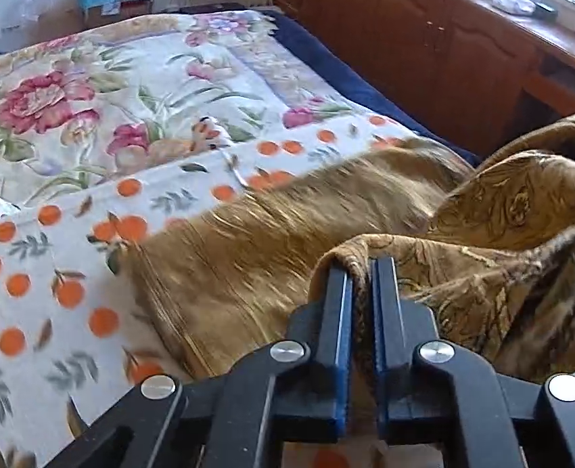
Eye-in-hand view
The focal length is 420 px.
What is the distance between the camera and the wooden cabinets at (427, 39)?
129.7 cm

am i right that the golden-brown patterned cloth at (265, 256) is further from camera than point (165, 193)
Reply YES or NO.
NO

Of the two, point (286, 206) and point (26, 19), which one is farther back?
point (26, 19)

Estimate depth: point (147, 2).
150.0 cm

I'm checking: point (259, 309) further than 42 cm from the camera? Reply YES or NO.
NO

Say how far the golden-brown patterned cloth at (265, 256) is from the wooden cabinets at (427, 39).
134.2 cm

Along the viewing direction, how far away is point (324, 200)?
28.9 cm

How far does point (253, 204) lie from the point of view of this shot?
28.6 cm

